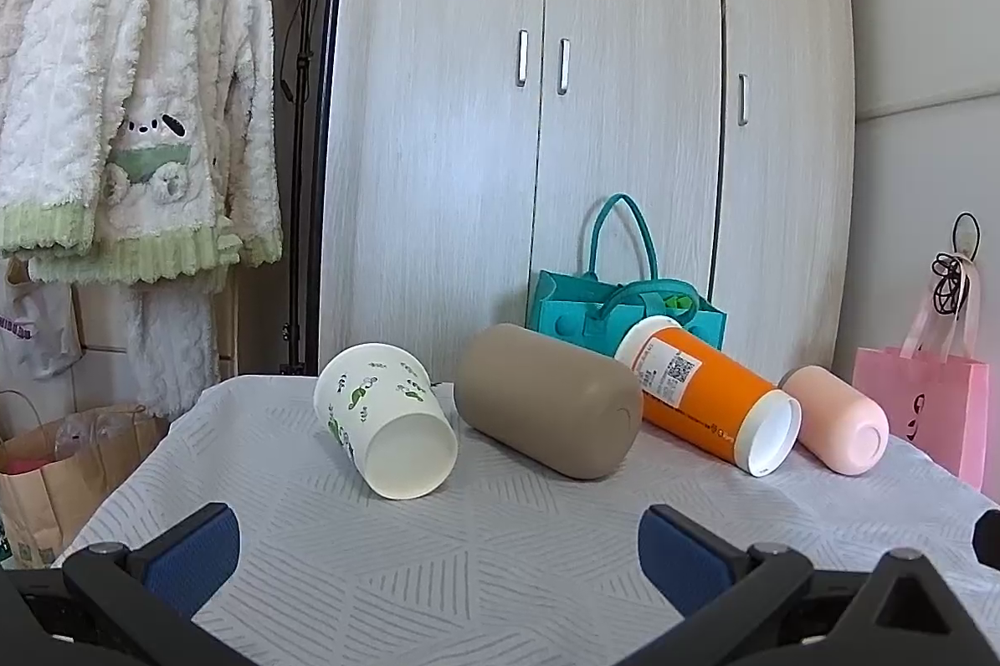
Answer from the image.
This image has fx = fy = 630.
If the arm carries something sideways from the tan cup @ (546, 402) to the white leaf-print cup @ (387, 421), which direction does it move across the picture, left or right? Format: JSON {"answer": "left"}
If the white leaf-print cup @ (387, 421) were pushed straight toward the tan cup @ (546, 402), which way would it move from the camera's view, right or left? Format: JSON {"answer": "right"}
